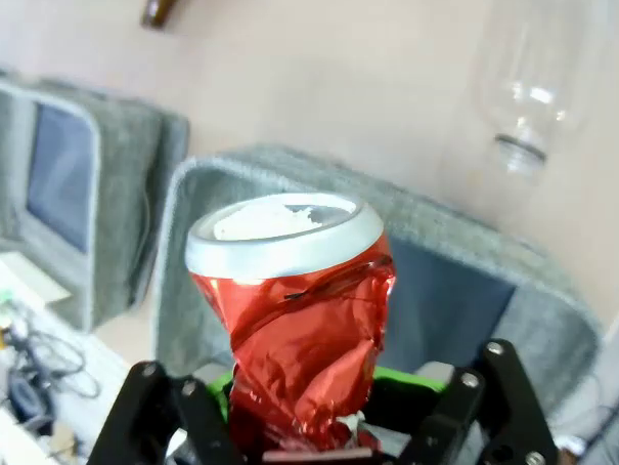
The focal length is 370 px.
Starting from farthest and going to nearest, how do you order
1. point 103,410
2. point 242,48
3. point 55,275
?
point 103,410 → point 55,275 → point 242,48

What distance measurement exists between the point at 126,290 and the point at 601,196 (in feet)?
1.482

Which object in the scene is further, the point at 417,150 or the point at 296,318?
the point at 417,150

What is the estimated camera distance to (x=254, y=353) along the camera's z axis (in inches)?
4.03

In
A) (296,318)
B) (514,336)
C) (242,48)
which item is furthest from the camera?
(242,48)

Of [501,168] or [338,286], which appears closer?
[338,286]

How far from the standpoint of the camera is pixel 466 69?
0.259m

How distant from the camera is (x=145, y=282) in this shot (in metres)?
0.372

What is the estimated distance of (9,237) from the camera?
405 millimetres

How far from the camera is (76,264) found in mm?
399

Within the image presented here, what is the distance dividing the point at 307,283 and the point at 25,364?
963 millimetres

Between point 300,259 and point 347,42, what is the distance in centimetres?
24.6

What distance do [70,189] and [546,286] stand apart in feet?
1.578

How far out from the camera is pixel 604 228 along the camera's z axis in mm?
243

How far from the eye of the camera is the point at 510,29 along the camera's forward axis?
242 millimetres

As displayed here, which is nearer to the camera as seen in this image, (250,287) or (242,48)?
(250,287)

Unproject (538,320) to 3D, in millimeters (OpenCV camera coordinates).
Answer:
(170, 64, 237)

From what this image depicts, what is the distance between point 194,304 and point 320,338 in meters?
0.243

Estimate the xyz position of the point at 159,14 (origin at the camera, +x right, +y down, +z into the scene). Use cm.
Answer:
(-14.1, -20.7, 29.4)

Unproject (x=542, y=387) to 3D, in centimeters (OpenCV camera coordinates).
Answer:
(16.0, 10.4, 20.6)

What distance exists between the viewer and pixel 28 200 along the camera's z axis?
422 millimetres

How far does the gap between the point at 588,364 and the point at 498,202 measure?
0.475ft

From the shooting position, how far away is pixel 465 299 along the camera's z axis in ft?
0.922
